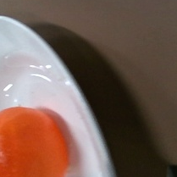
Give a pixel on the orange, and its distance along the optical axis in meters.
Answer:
[22, 157], 0.225 meters

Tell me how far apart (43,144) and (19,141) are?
0.055 feet

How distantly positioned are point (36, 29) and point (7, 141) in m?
0.089

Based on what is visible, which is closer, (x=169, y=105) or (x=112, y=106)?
(x=169, y=105)

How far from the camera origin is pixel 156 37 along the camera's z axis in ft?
0.564

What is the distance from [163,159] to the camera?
0.191m

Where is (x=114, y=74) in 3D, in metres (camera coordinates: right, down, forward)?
(0.016, -0.009, 0.204)

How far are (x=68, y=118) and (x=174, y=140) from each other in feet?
0.287

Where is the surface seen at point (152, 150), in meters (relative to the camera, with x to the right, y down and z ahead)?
(0.037, 0.036, 0.196)

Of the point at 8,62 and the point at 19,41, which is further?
the point at 8,62

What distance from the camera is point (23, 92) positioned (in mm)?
280

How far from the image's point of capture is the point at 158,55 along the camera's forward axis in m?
0.174

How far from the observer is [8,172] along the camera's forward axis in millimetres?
224

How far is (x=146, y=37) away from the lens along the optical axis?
0.176m

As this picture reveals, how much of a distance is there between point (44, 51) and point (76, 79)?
0.155 feet

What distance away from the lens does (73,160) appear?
0.826ft

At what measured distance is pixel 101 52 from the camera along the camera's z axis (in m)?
0.207

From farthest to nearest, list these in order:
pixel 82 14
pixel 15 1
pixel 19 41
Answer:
pixel 15 1 → pixel 19 41 → pixel 82 14
